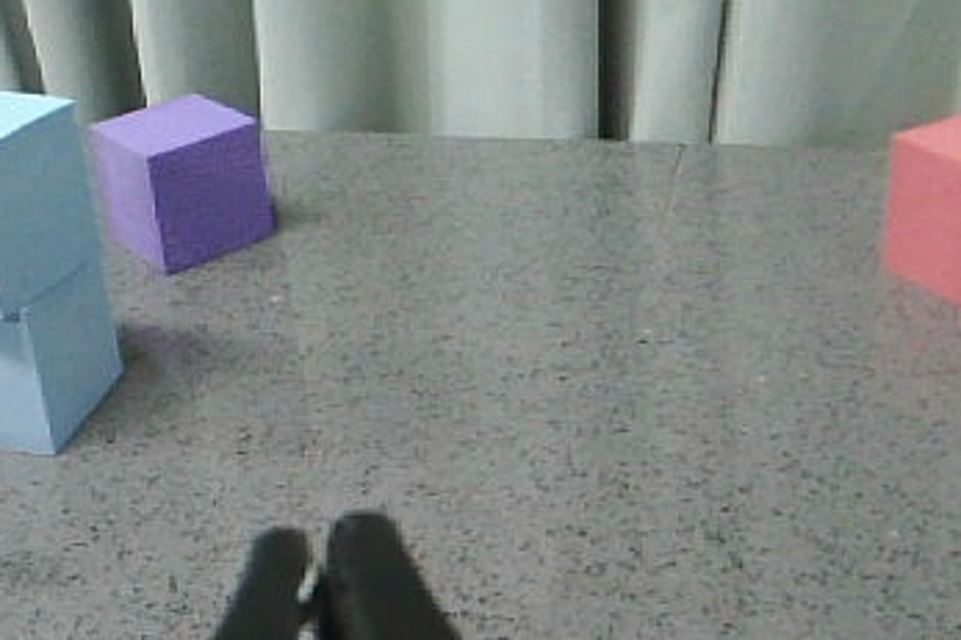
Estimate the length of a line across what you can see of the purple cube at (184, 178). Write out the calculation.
Real span ≈ 8.0 cm
Opposite edges: (162, 103), (209, 259)
Span in pixels = √((209 − 162)² + (259 − 103)²) = 163 px
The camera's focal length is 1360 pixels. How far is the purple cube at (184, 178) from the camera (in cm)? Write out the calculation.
Depth = focal length × real span / span in pixels = 1360 × 8.0 / 163 = 66.7 cm
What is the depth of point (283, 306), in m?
0.594
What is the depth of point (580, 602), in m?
0.407
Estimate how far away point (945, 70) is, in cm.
70.6
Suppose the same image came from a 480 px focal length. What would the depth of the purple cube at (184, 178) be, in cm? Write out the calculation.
Depth = focal length × real span / span in pixels = 480 × 8.0 / 163 = 23.6 cm
